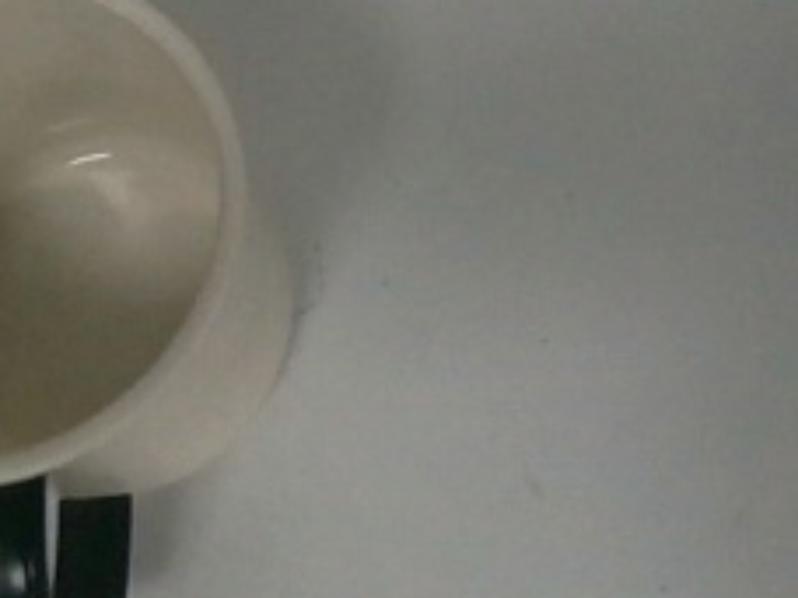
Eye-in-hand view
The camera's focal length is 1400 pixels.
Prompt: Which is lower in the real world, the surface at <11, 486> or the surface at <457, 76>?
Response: The surface at <457, 76> is lower.

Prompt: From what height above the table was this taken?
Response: The camera is at 303 mm.

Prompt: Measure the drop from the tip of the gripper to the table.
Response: The tips are 200 mm up.

